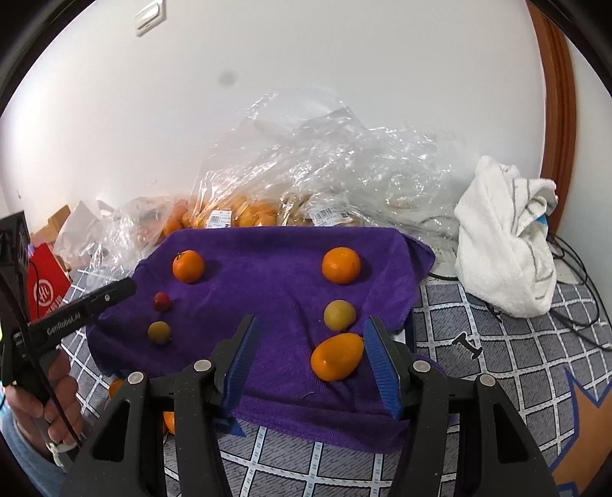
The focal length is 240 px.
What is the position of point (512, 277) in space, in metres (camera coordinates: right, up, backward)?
(0.179, -0.016, -0.151)

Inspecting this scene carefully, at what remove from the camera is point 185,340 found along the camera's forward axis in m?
0.206

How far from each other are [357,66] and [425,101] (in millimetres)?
124

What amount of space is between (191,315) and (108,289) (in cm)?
10.0

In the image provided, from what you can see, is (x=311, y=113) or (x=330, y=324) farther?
(x=311, y=113)

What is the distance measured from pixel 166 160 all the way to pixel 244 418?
1.676 ft

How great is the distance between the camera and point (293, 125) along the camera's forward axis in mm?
341

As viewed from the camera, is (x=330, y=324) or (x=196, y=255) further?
(x=196, y=255)

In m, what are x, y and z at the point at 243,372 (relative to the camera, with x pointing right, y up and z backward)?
(-0.027, -0.045, -0.084)

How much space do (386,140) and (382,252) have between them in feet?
0.548

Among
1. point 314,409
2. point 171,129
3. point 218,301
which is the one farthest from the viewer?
point 171,129

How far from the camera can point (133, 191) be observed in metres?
0.475

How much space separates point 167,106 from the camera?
1.105 ft

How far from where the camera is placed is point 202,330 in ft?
0.703

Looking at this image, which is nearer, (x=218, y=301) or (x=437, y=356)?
(x=437, y=356)

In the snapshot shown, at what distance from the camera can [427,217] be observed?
12.12 inches

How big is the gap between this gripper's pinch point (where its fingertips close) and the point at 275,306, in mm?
109

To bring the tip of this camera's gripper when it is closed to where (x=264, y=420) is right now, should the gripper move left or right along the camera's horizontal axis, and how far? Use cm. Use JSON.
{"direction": "left", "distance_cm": 3.2}

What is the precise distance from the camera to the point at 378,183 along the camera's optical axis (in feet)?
1.070

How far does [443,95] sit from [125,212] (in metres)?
0.616

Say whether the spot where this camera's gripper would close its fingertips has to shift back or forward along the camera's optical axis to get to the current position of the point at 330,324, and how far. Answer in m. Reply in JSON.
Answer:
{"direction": "forward", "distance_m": 0.063}

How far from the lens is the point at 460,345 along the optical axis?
16.4 centimetres

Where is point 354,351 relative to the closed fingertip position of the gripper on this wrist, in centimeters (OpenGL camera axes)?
(3.0, -2.8, -2.7)

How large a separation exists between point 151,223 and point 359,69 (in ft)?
1.465

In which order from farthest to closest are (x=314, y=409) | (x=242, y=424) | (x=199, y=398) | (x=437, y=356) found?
1. (x=437, y=356)
2. (x=242, y=424)
3. (x=314, y=409)
4. (x=199, y=398)

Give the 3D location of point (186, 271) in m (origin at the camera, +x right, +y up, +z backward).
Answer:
(-0.152, -0.014, -0.260)

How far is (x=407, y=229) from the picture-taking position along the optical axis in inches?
11.72
